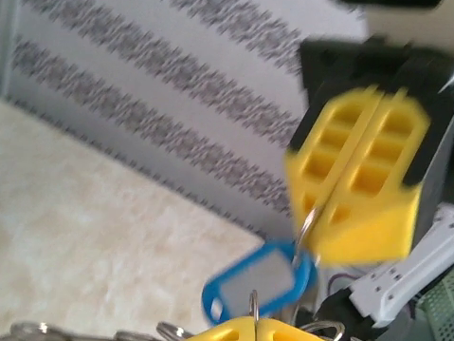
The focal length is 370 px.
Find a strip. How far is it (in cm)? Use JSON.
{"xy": [92, 20], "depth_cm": 69.8}
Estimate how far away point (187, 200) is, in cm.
76.2
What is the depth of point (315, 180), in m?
0.132
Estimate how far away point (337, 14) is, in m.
0.630
